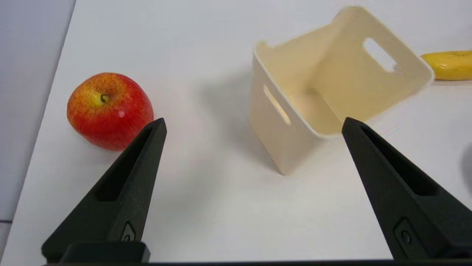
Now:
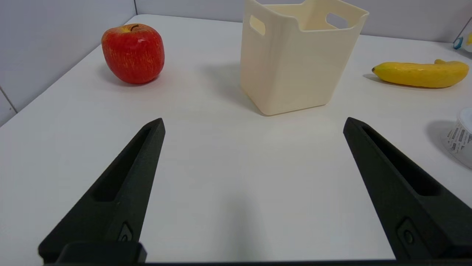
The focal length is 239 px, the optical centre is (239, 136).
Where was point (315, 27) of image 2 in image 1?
[345, 48]
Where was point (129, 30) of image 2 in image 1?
[101, 101]
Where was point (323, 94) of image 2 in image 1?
hidden
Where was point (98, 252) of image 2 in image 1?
on the gripper
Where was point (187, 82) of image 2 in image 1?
[185, 128]
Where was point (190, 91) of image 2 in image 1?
[193, 144]
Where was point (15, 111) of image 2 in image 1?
[8, 222]
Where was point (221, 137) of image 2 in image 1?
[242, 221]
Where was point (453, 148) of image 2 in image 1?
out of view
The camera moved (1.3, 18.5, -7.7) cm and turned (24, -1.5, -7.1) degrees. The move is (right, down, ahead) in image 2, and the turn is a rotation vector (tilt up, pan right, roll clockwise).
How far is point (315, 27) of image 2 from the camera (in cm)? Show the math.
In image 1: (345, 48)
Lens distortion: small
With the camera's turn undone = (345, 48) rotated by (-24, 1.5, 7.1) degrees = (351, 165)
Shift in y = 165 - 27 = 138 px
Pixels from centre = 165 - 136 = 29 px
Depth = (focal length * move down - pixels from centre * move ahead) / shift = (239 * 18.5 - 29 * (-7.7)) / 138 = (4421.5 - (-223.3)) / 138 = 4644.8 / 138 = 33.7 cm
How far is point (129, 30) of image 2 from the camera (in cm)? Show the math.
In image 1: (101, 101)
Lens distortion: small
With the camera's turn undone = (101, 101) rotated by (-24, 1.5, 7.1) degrees = (107, 186)
Shift in y = 186 - 30 = 156 px
Pixels from centre = 186 - 136 = 50 px
Depth = (focal length * move down - pixels from centre * move ahead) / shift = (239 * 18.5 - 50 * (-7.7)) / 156 = (4421.5 - (-385)) / 156 = 4806.5 / 156 = 30.8 cm
